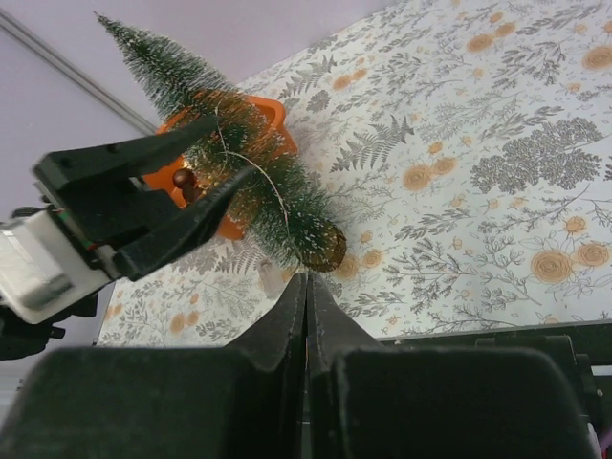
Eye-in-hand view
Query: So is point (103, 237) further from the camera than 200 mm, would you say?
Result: yes
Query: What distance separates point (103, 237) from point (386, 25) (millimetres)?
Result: The distance is about 746 mm.
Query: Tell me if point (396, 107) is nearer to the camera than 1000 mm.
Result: yes
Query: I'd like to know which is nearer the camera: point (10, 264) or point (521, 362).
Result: It's point (521, 362).
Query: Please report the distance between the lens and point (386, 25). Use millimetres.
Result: The depth is 769 mm.
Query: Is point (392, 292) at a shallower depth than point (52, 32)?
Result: yes
